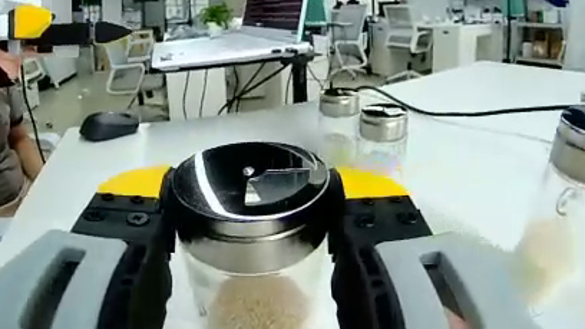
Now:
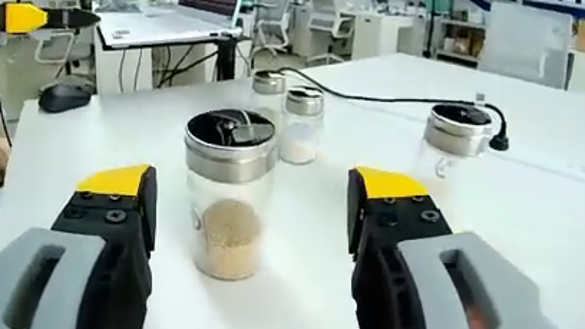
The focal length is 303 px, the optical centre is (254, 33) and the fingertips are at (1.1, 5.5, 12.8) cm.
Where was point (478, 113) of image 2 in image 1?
out of view
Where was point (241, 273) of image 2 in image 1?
out of view
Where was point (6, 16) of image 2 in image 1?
[15, 23]
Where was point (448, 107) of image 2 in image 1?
[572, 109]
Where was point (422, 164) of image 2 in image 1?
[543, 199]
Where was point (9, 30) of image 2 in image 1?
[18, 37]
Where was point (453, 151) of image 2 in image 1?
out of view
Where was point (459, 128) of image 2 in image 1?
out of view
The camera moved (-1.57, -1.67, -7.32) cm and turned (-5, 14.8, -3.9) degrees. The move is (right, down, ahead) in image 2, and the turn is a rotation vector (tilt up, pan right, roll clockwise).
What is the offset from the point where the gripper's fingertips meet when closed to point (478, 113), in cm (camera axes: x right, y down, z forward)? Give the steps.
Same point in image 1: out of view, so can't triangulate
Depth ~ 18.2 cm
Right of the camera ~ 17.5 cm
Down from the camera ~ 6.2 cm
Offset = (right, down, depth) - fingertips = (17.5, 6.2, 18.2) - (1.1, 5.5, 12.8) = (16.4, 0.7, 5.4) cm
Would closing now pinch that exact spot? no
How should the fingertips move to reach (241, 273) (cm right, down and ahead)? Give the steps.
Same point in image 1: out of view, so can't triangulate
Depth ~ 16.5 cm
Right of the camera ~ -0.9 cm
Down from the camera ~ 17.0 cm
Offset = (right, down, depth) - fingertips = (-0.9, 17.0, 16.5) - (1.1, 5.5, 12.8) = (-2.0, 11.5, 3.7) cm
Would closing now pinch that exact spot? no
